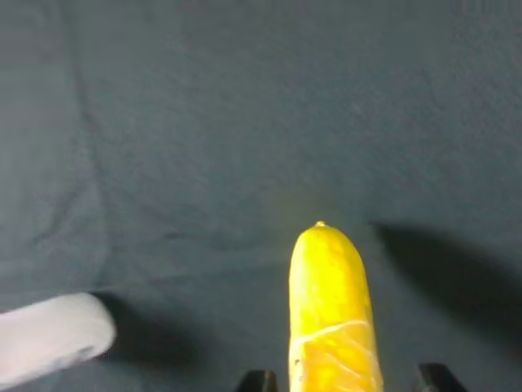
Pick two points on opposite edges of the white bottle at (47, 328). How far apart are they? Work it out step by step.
Actual size ≈ 3.6 cm
Edges: (39, 303), (60, 368)
Size in pixels = √((60 − 39)² + (368 − 303)²) = 68 px
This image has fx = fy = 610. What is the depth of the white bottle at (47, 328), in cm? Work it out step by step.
Distance from the camera = focal length × actual size ÷ size in pixels = 610 × 3.6 ÷ 68 = 32.3 cm
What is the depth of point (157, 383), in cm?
35.8
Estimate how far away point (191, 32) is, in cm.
32.6
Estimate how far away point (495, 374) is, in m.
0.282
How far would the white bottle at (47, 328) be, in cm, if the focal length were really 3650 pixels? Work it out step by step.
Distance from the camera = focal length × actual size ÷ size in pixels = 3650 × 3.6 ÷ 68 = 193.2 cm
